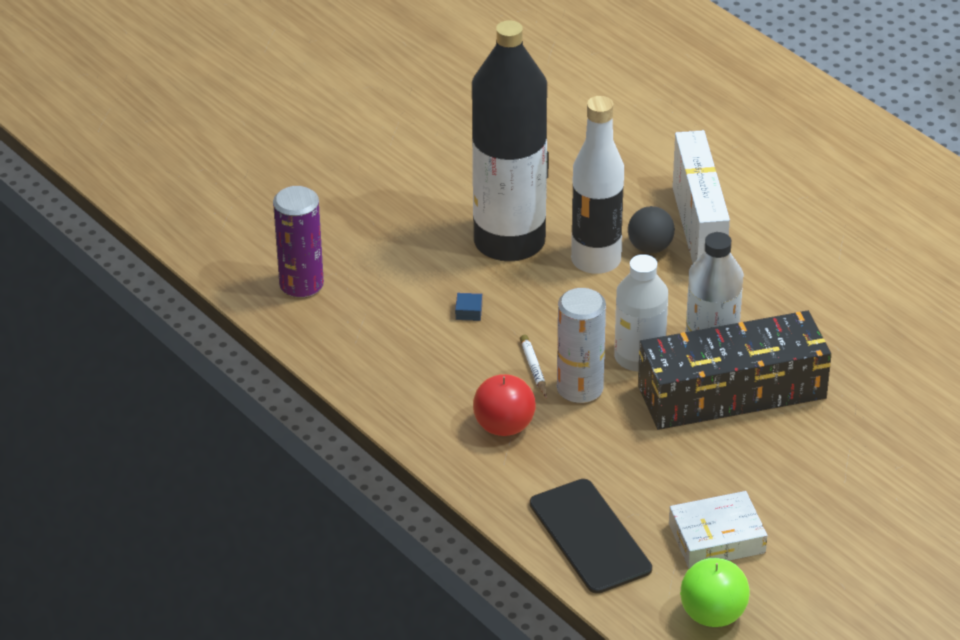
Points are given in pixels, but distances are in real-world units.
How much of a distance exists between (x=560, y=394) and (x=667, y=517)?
0.722ft

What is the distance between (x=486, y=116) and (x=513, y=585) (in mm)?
1068

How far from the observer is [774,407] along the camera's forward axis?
119.91 inches

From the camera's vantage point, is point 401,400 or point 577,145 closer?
point 401,400

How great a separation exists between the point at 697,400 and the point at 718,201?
11.67 inches

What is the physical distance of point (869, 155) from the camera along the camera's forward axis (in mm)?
3392

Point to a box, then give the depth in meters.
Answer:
(733, 369), 2.992 meters

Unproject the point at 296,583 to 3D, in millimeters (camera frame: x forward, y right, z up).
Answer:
(2649, -180, -259)

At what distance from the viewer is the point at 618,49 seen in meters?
3.57

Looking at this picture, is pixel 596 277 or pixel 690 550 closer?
pixel 690 550

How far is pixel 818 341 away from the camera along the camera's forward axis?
3.03 m

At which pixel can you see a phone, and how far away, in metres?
[590,536], 2.889 metres

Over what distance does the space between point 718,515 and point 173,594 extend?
0.60 metres

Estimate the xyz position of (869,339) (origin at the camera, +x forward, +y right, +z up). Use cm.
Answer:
(313.4, 45.3, -2.3)

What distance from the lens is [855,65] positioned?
4.93 m

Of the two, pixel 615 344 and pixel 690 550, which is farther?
pixel 615 344

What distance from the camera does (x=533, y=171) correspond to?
3165mm

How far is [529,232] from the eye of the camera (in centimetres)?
322.2

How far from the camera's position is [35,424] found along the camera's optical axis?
9.938 ft
